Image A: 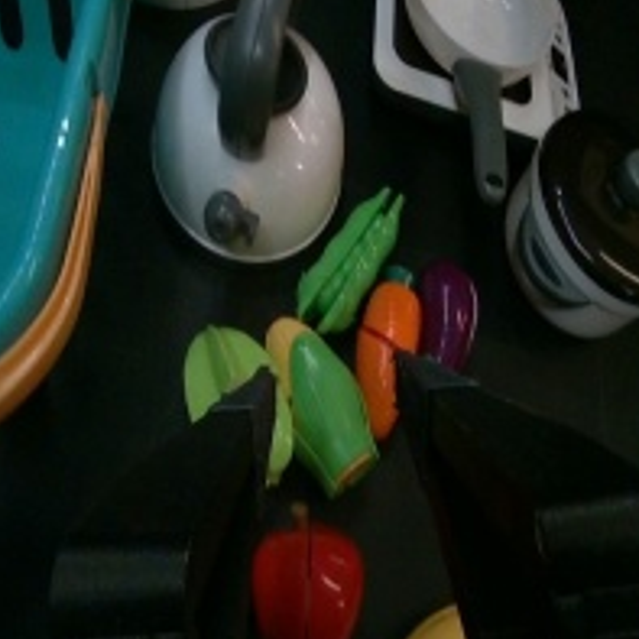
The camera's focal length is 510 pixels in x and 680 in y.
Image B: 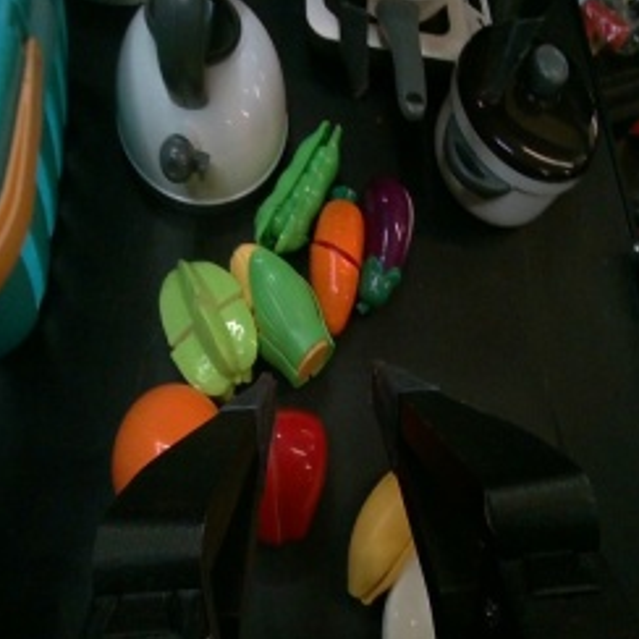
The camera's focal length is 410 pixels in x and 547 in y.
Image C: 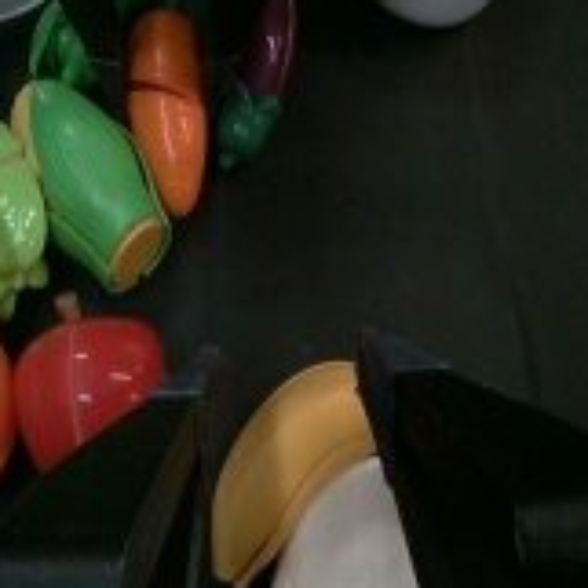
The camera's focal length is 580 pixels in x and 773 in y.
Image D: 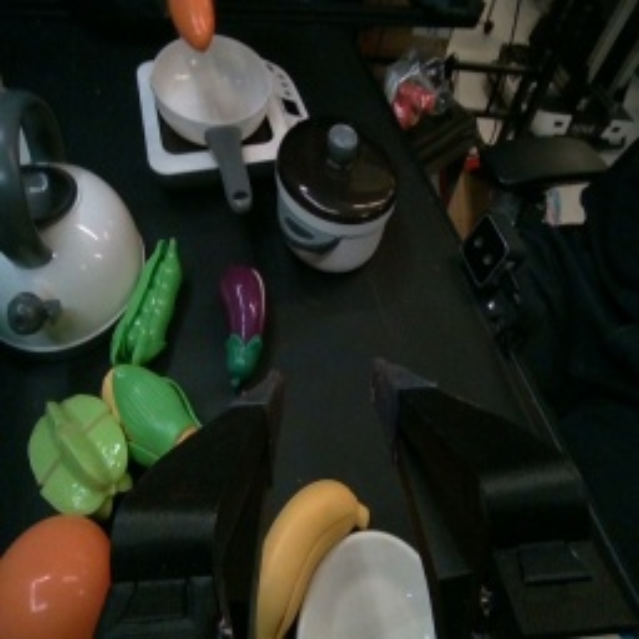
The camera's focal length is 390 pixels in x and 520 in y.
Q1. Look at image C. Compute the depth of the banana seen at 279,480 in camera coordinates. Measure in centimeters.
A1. It's roughly 20.8 centimeters from the lens.

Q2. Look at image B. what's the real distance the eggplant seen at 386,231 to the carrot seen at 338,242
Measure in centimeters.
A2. Around 3.6 centimeters, point to point.

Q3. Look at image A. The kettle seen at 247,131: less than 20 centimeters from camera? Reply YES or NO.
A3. NO

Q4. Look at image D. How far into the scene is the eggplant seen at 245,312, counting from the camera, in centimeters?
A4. Close to 30.1 centimeters.

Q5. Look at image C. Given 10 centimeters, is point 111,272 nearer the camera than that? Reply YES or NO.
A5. NO

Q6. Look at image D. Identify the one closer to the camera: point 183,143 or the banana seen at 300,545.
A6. the banana seen at 300,545

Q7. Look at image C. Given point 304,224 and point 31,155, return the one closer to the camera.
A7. Closer: point 31,155

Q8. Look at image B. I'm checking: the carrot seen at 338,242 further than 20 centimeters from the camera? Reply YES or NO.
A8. YES

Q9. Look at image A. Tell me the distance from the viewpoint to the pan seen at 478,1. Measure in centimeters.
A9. 37.2 centimeters or so.

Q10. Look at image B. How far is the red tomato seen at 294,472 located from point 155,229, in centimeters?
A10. About 16.0 centimeters, straight-line.

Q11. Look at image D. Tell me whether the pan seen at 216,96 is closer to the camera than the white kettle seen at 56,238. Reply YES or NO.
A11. NO

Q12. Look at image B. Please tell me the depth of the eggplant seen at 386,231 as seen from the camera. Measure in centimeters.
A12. Estimated at 27.8 centimeters.

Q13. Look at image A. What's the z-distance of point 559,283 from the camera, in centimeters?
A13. Around 31.1 centimeters.

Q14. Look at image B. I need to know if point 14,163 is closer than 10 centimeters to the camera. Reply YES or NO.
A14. NO

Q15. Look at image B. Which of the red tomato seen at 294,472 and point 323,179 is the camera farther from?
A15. Looks like point 323,179.

